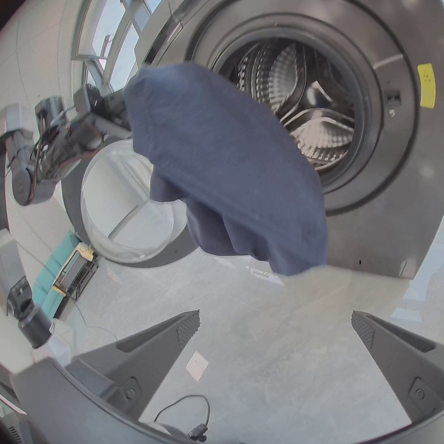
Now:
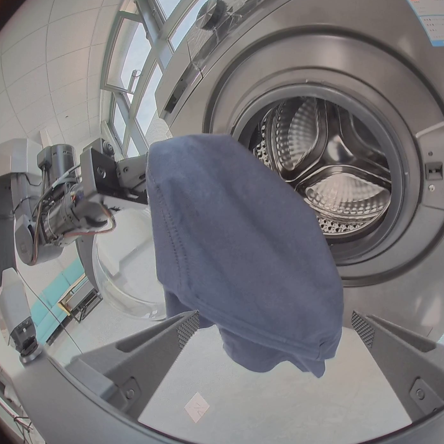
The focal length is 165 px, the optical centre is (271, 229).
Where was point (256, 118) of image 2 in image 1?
[232, 59]
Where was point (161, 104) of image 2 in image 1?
[141, 56]
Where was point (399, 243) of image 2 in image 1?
[367, 168]
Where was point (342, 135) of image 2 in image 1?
[321, 83]
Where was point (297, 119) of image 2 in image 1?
[278, 67]
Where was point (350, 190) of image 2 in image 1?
[328, 135]
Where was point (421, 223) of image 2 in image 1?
[385, 147]
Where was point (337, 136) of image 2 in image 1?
[315, 83]
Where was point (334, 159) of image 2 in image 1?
[312, 103]
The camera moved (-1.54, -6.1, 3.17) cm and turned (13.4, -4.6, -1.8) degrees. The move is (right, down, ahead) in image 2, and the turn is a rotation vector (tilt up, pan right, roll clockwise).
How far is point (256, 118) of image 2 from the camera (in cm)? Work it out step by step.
In image 1: (232, 59)
Lens distortion: too large to triangulate
Depth by eye ≈ 24.0 cm
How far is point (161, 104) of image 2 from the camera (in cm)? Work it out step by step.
In image 1: (141, 56)
Lens distortion: too large to triangulate
Depth by eye ≈ 29.3 cm
